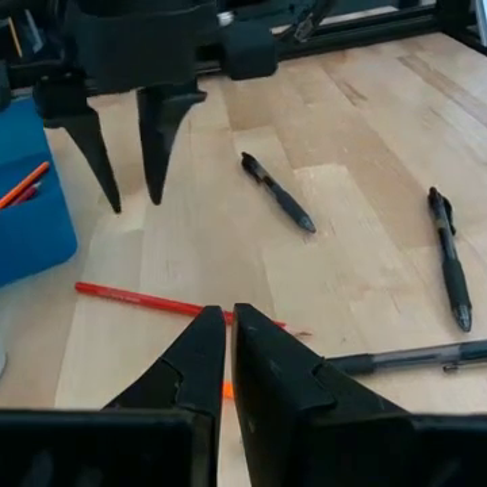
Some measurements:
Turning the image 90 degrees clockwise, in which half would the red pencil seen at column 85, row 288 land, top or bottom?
Top.
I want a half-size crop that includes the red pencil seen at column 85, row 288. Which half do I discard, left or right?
Right.
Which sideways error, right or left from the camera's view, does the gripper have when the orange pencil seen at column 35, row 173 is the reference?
Right.
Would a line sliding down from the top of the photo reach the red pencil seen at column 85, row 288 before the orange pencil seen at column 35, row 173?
No.
